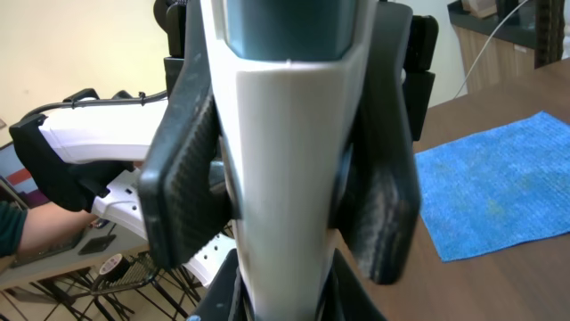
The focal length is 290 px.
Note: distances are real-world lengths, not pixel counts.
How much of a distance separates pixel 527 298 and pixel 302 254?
18.06 inches

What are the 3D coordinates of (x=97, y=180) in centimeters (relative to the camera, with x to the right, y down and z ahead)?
(-21.9, 2.1, 34.1)

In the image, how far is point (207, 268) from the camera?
380mm

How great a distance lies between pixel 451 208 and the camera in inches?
20.58

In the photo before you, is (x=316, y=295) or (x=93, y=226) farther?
(x=93, y=226)

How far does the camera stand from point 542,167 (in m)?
0.506

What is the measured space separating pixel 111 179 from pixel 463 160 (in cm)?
63.5

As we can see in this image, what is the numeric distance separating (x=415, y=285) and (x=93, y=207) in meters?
0.462

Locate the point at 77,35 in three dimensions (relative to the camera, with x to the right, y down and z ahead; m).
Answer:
(-0.969, -0.600, 1.365)

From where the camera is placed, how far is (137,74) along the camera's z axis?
1.460 m

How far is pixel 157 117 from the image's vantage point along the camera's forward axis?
11.12 inches

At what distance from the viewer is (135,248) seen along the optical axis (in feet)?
3.413

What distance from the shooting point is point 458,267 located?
438 millimetres

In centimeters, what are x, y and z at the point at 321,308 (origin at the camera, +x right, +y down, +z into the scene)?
(1.1, 4.0, 8.1)

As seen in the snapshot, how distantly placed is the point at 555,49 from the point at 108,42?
5.657 ft

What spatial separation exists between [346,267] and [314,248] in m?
0.022

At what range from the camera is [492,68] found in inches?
47.59

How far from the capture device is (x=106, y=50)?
4.605ft

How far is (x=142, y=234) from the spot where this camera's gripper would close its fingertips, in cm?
33.9

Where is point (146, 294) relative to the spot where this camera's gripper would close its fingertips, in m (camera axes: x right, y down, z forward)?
(-0.823, 0.763, 1.642)

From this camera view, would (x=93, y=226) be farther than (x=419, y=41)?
Yes

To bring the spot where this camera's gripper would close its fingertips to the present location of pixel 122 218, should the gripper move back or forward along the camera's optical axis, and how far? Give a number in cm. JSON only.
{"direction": "forward", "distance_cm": 25.9}

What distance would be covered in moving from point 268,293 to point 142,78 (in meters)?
1.630

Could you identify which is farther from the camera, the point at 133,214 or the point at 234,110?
the point at 133,214

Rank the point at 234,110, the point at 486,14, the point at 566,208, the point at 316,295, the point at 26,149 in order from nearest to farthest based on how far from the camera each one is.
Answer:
the point at 234,110, the point at 316,295, the point at 26,149, the point at 566,208, the point at 486,14

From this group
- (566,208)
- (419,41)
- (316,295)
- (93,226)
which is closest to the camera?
(316,295)

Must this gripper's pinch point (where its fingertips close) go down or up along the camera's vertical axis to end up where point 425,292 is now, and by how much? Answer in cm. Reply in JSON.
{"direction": "down", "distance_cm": 16.3}
